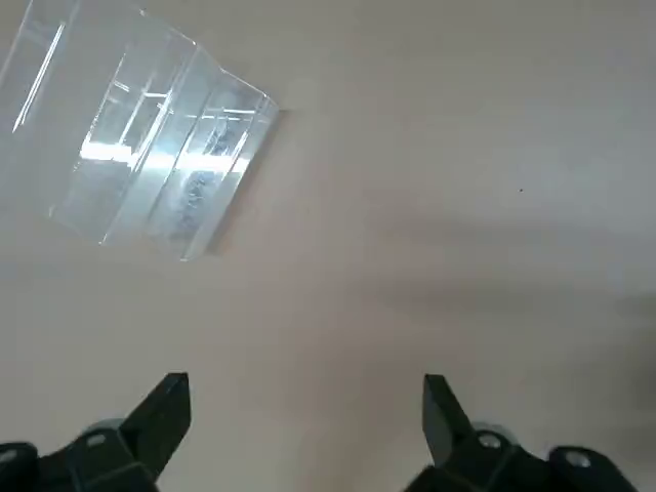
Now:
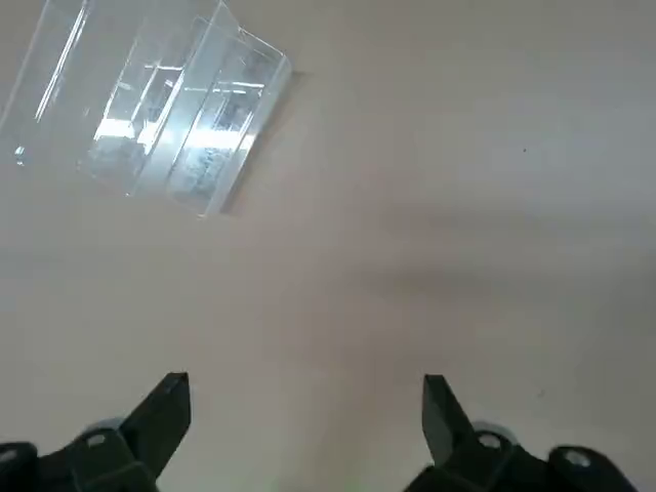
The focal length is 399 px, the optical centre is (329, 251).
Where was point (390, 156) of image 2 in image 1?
[380, 195]
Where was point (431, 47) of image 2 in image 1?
[422, 84]
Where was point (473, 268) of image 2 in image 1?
[469, 311]
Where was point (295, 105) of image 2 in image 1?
[282, 143]
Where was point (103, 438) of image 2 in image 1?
on the gripper
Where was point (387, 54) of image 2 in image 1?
[377, 92]
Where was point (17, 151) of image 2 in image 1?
out of view
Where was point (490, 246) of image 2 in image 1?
[487, 288]
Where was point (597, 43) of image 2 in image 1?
[594, 80]
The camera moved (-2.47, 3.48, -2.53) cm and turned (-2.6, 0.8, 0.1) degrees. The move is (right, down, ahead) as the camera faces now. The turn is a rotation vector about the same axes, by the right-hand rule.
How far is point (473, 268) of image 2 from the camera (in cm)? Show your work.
Same point in image 1: (469, 311)
Lens distortion: small
With the camera's turn undone = (469, 311) rotated by (2.6, -0.8, -0.1) degrees = (462, 292)
Parallax in y = 292 - 268 = 24 px
Pixels from centre = 292 - 251 = 41 px
Depth = (focal length × move down - pixels from centre × move ahead) / parallax = (399 × 3.48 - 41 × (-2.53)) / 24 = (1388.52 - (-103.73)) / 24 = 1492.25 / 24 = 62.2 cm
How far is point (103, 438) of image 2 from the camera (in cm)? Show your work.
Same point in image 1: it moves with the camera, so can't triangulate
Depth by eye ≈ 9.8 cm
